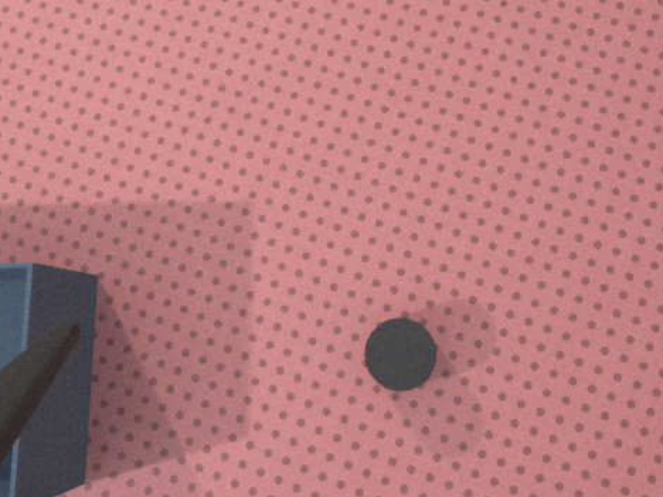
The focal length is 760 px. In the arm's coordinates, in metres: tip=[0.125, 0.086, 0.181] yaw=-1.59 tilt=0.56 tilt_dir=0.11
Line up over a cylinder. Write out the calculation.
Cylinder: at (400, 354)
Spot straight below the gripper: (399, 336)
Gap right in the image: about 0.000 m
Gap up in the image: about -0.008 m
Image right, in the arm's axes = (cos(yaw), sin(yaw)) = (cos(-1.59), sin(-1.59)) = (-0.019, -1.000)
Image up, in the arm's axes = (-sin(yaw), cos(yaw)) = (1.000, -0.019)
Move = gap right * image right + gap up * image up = 0.000 * (-0.019, -1.000) + (-0.008) * (1.000, -0.019) = (-0.008, 0.000) m
Target = tip + move = (0.125, 0.086) + (-0.008, 0.000) = (0.117, 0.086) m
Length of the move = sqrt((-0.008)^2 + 0.000^2) = 0.008 m
Lined up before the move (within 0.02 m)? 0.008 < 0.02, so yes
